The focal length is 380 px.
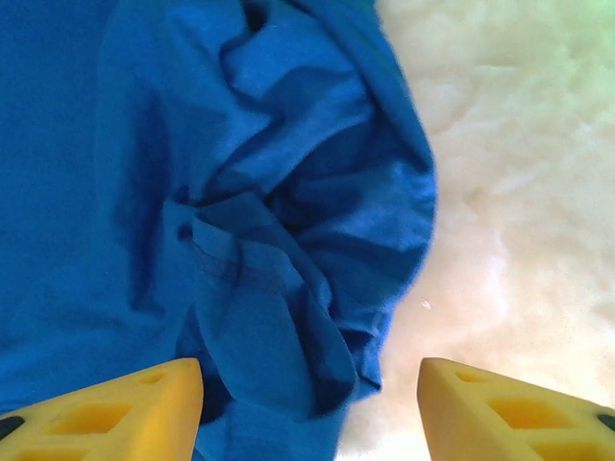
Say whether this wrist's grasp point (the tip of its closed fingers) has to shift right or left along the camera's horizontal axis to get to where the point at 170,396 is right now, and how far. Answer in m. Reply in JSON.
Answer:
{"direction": "left", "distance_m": 0.028}

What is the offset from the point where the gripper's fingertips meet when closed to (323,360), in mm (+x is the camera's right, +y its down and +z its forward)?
(6, 16, 62)

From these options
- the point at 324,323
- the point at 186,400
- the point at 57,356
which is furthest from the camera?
the point at 57,356

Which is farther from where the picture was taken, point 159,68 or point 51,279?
point 51,279

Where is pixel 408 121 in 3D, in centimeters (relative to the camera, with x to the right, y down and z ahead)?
(4.5, -5.1, 16.9)

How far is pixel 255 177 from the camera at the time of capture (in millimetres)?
184

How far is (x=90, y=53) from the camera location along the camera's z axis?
8.86 inches

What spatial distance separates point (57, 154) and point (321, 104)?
16.3 centimetres

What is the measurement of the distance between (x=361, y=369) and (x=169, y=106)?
0.517ft

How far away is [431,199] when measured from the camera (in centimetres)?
17.2

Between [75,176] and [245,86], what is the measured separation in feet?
0.391

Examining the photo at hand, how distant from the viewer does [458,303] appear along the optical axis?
18.3 centimetres

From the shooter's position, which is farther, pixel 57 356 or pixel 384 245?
pixel 57 356

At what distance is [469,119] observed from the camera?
0.624 feet

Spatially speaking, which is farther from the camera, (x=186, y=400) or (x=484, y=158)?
(x=484, y=158)

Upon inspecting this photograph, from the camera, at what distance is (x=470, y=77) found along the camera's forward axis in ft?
0.630

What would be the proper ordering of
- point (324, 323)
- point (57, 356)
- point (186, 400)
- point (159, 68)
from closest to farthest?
point (186, 400) < point (324, 323) < point (159, 68) < point (57, 356)

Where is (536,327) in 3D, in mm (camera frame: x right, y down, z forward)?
(108, 44, 176)

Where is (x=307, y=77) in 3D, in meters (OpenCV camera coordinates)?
(0.000, -0.073, 0.174)

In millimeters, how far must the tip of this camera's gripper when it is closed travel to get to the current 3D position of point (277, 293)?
65

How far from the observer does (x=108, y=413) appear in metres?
0.071

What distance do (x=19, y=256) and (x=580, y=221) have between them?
304mm

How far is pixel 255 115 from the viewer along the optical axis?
0.566 ft

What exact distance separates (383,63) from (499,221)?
0.093 meters

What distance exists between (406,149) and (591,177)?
0.091 meters

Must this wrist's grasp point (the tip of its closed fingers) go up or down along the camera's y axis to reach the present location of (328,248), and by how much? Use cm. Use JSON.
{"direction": "up", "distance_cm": 2.9}

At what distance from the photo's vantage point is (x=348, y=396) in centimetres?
14.7
